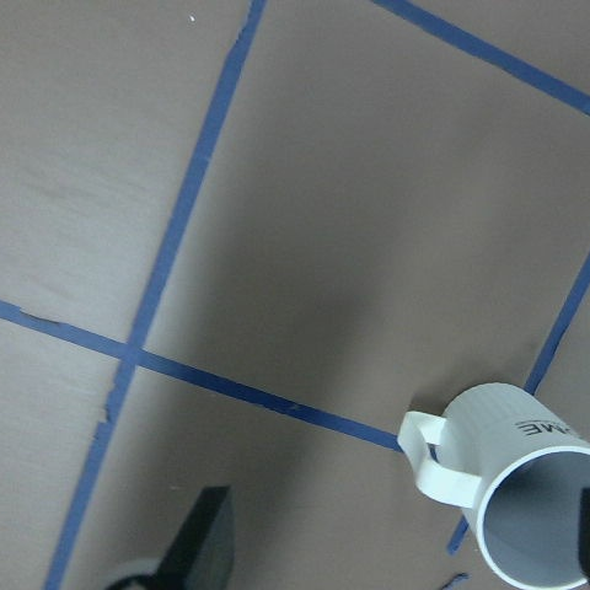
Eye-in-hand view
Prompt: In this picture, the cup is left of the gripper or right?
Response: right

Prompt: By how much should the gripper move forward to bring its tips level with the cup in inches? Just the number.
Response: 4.5

